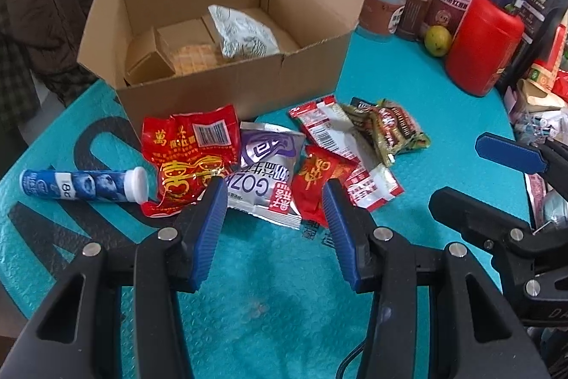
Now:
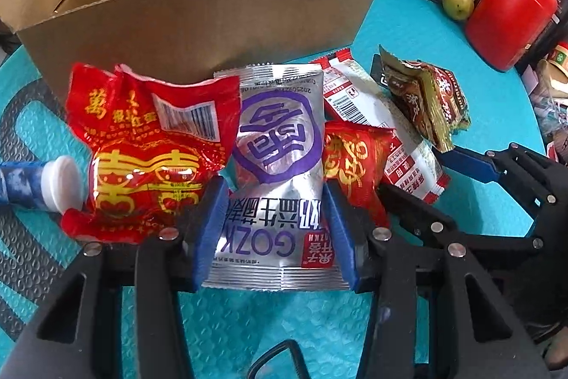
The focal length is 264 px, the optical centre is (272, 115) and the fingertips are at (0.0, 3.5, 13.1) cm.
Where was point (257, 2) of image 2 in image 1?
[260, 75]
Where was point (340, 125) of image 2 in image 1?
[313, 148]
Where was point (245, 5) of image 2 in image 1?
[253, 78]
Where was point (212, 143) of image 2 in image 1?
[227, 146]
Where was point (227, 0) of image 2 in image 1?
[241, 76]
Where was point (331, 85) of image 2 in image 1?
[314, 120]
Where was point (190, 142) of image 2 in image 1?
[215, 150]
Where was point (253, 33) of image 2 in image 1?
[260, 93]
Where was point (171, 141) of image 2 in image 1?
[204, 153]
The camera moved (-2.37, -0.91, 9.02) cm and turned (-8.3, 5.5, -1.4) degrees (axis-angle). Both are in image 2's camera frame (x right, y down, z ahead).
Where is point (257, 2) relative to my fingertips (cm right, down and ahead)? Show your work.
Same point in image 1: (260, 75)
Lens distortion: too large to triangulate
Depth by eye: about 12.7 cm
Right of the camera: about -0.8 cm
Down from the camera: about -5.8 cm
Offset = (right, down, depth) - fingertips = (-0.8, -5.8, 12.7) - (0.0, 3.5, 13.1) = (-0.8, -9.3, -0.4) cm
Would closing now pinch that exact spot? no
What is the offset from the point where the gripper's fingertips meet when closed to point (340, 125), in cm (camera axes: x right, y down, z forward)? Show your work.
Same point in image 1: (313, 148)
Lens distortion: small
With the camera's turn undone = (313, 148) rotated by (8.3, -5.5, 1.4) degrees = (287, 110)
Disparity in x = 287 - 340 = -53 px
Pixels from centre = 287 - 272 = 15 px
Depth = (focal length * move right - pixels from centre * move ahead) / disparity = (264 * (-2.37) - 15 * 9.02) / (-53) = (-625.68 - 135.3) / (-53) = -760.98 / (-53) = 14.4 cm
Right of the camera = (x - centre x) * depth / focal length = (340 - 272) * 14.4 / 264 = 3.7 cm
Down from the camera = (y - centre y) * depth / focal length = (125 - 115) * 14.4 / 264 = 0.5 cm
Offset = (right, down, depth) - fingertips = (3.7, 0.5, 14.4) - (0.0, 3.5, 13.1) = (3.7, -3.0, 1.3) cm
Would closing now pinch that exact spot? no
